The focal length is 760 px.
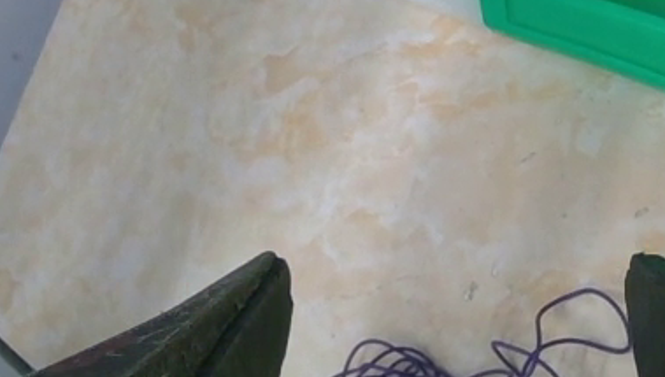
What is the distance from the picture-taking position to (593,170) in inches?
12.07

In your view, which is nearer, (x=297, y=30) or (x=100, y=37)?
(x=297, y=30)

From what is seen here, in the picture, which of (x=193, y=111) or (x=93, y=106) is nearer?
(x=193, y=111)

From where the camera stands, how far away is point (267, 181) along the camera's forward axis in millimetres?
453

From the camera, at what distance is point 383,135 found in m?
0.398

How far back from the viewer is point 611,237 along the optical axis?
29.3 centimetres

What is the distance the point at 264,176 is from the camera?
1.496ft

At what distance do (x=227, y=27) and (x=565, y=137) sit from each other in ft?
0.913

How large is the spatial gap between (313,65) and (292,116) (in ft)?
0.105

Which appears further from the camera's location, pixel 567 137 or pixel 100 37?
pixel 100 37

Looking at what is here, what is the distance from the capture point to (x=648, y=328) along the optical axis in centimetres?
12.5

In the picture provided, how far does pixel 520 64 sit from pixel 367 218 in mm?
110

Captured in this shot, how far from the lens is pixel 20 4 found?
73.5cm

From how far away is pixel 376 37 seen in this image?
42.0cm

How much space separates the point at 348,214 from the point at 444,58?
3.73 inches

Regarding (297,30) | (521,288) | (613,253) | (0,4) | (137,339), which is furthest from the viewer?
(0,4)

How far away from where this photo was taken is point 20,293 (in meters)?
0.618

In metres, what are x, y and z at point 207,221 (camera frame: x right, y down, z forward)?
(-0.072, 0.020, 0.481)

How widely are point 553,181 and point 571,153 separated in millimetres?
14

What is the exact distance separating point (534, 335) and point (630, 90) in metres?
0.111

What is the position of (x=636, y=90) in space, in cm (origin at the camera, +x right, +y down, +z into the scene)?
(12.7, -4.1, 30.1)

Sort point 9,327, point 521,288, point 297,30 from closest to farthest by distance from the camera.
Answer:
point 521,288 → point 297,30 → point 9,327

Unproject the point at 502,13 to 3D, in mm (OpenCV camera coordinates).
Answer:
(72, -74, 312)
